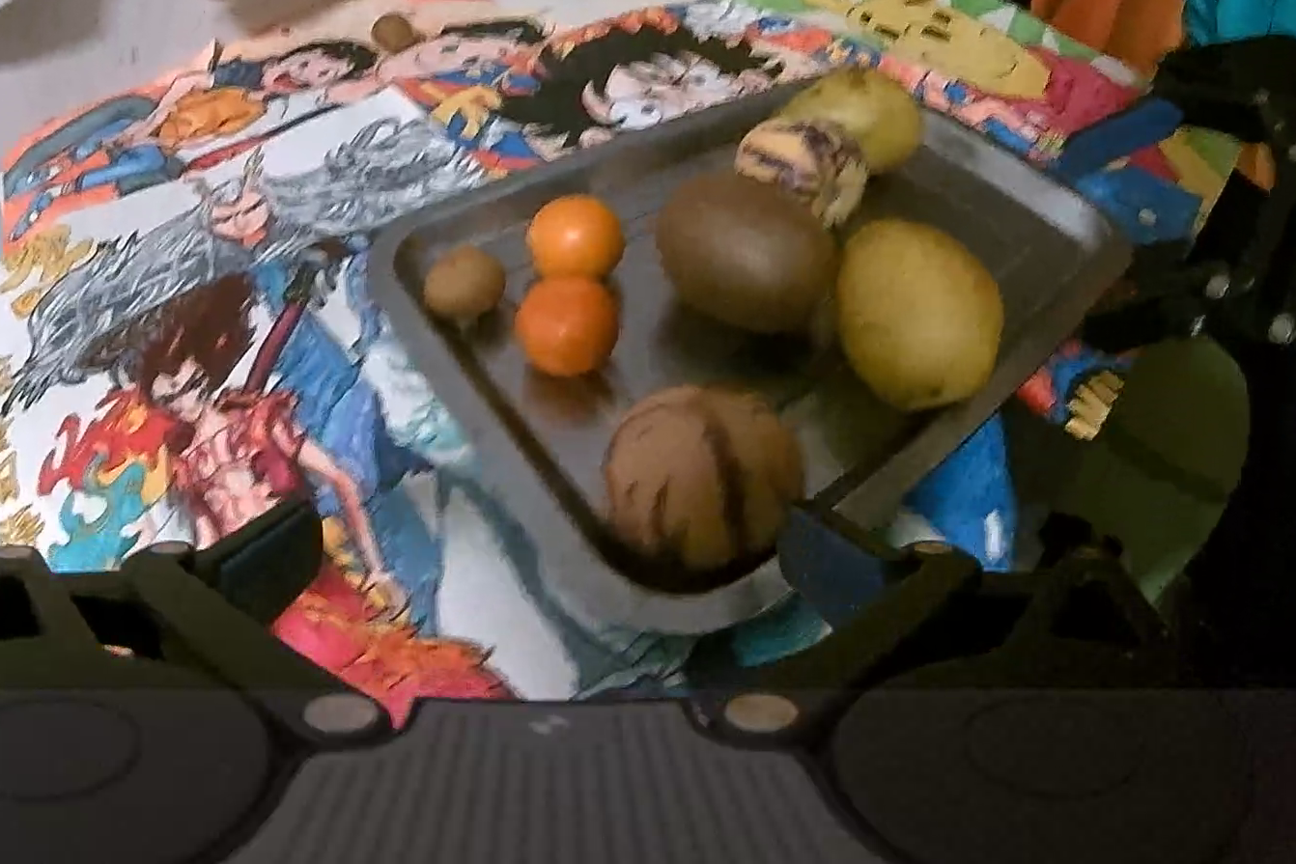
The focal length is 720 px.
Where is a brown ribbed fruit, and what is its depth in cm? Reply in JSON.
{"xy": [697, 478], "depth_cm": 16.1}
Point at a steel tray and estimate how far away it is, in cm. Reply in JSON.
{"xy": [1056, 228], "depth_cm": 27.9}
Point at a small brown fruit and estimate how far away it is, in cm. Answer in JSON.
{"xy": [393, 29], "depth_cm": 43.1}
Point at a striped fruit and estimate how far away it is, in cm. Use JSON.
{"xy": [800, 156], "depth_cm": 25.2}
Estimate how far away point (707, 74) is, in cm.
39.2
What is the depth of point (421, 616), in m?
0.183
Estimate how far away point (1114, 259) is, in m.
0.245
